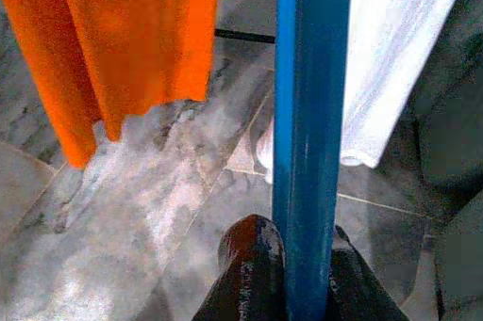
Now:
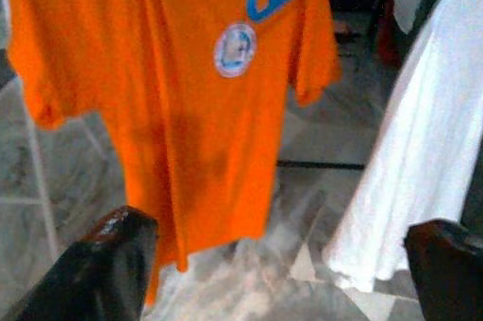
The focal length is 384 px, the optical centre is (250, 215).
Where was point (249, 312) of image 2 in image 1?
[180, 204]
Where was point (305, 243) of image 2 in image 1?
[246, 131]
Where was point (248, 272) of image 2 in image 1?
[181, 161]
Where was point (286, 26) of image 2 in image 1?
out of view
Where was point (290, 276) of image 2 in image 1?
[226, 167]
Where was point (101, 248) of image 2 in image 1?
on the gripper
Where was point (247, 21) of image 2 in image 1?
out of view
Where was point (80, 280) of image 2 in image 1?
on the gripper
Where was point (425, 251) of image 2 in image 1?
on the gripper
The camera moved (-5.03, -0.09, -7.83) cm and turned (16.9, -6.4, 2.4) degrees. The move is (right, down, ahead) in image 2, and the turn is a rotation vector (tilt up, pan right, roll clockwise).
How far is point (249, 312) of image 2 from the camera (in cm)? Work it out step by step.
In image 1: (180, 204)
Lens distortion: small
Without the rotation = (180, 204) rotated by (-16.9, 6.4, -2.4) degrees = (224, 321)
Shift in x = 224 - 249 = -25 px
Pixels from centre = 224 - 250 = -26 px
Depth = (focal length · move right - pixels from centre · move ahead) / shift = (384 · (-5.03) - (-26) · (-7.83)) / (-25) = (-1931.52 - 203.58) / (-25) = -2135.1 / (-25) = 85.4 cm
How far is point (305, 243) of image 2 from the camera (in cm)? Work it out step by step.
In image 1: (246, 131)
Lens distortion: small
Without the rotation = (246, 131) rotated by (-16.9, 6.4, -2.4) degrees = (288, 245)
Shift in x = 288 - 305 = -17 px
Pixels from centre = 288 - 250 = 38 px
Depth = (focal length · move right - pixels from centre · move ahead) / shift = (384 · (-5.03) - 38 · (-7.83)) / (-17) = (-1931.52 - (-297.54)) / (-17) = -1633.98 / (-17) = 96.1 cm
